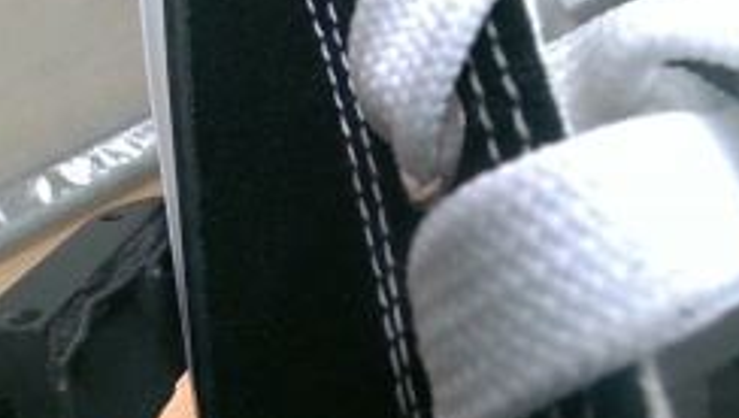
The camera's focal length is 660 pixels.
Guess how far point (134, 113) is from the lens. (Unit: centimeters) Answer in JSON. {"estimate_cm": 30.0}
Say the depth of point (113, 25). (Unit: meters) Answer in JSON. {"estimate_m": 0.313}
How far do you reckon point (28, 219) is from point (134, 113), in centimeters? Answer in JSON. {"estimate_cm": 6.4}
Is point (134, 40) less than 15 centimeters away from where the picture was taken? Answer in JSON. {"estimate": false}
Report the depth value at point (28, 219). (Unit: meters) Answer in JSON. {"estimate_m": 0.271}
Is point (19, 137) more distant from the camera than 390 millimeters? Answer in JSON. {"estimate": false}
